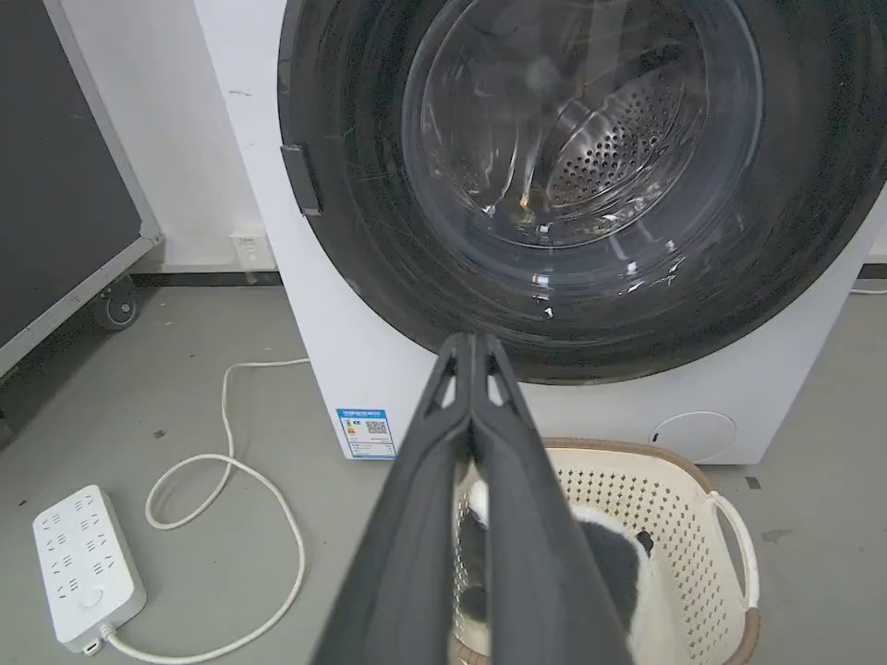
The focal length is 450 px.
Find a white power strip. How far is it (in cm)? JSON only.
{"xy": [95, 592], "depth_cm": 53.9}
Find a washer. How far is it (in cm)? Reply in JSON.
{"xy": [580, 176], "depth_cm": 44.5}
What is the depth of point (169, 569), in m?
0.590
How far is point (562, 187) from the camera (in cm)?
45.2
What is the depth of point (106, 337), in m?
1.034
